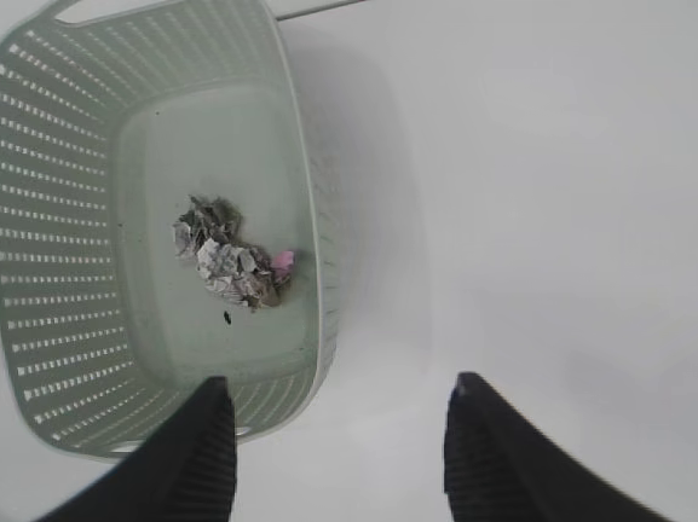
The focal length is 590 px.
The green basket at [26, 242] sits 25 cm from the gripper's fingertips.
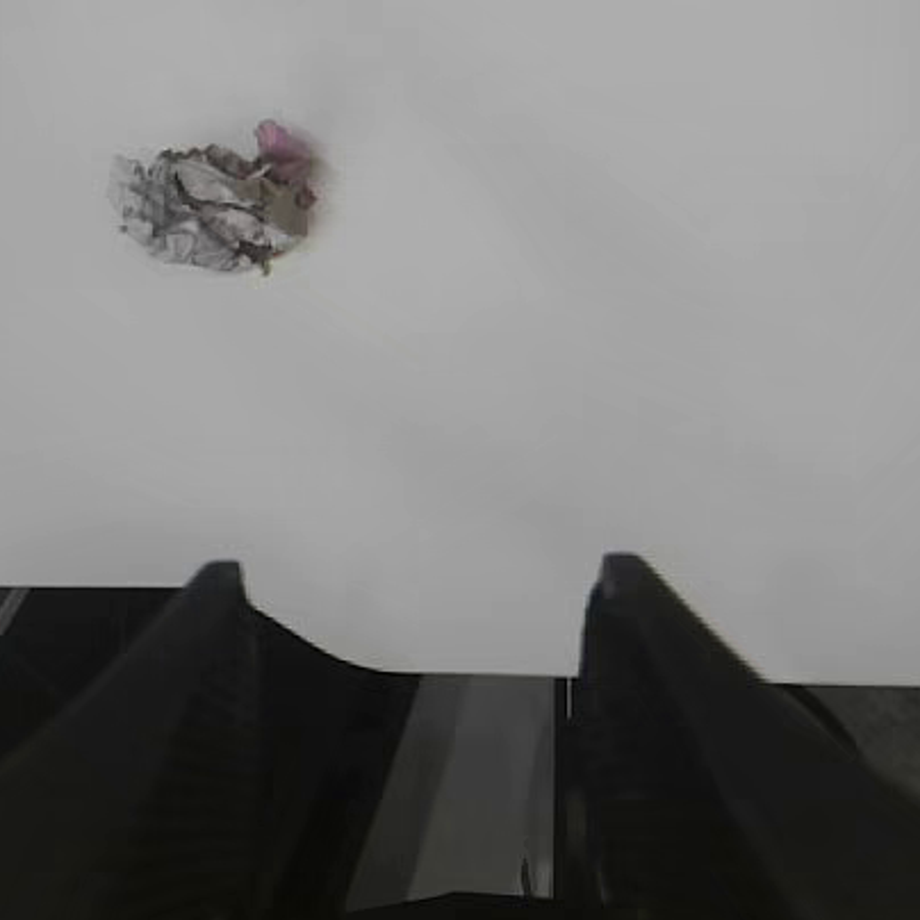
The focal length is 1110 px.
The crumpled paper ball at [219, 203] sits 20 cm from the gripper's fingertips.
